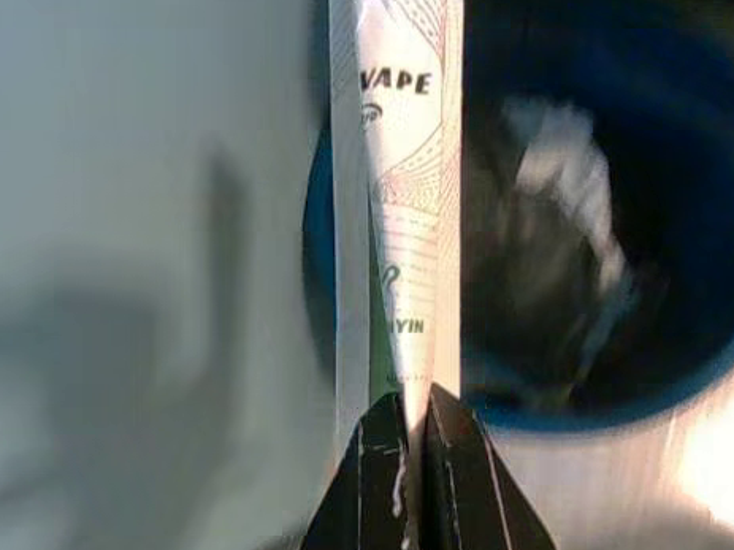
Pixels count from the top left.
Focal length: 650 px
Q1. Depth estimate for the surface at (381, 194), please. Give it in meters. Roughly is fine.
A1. 0.10 meters.

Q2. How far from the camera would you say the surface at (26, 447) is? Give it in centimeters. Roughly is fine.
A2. 21 centimeters.

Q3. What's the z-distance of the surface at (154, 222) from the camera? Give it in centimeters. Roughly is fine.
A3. 26 centimeters.

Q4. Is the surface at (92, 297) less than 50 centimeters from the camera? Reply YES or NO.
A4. YES.

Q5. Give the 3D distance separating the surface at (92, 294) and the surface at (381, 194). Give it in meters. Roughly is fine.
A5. 0.16 meters.

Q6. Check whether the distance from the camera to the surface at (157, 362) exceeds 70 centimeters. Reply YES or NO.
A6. NO.

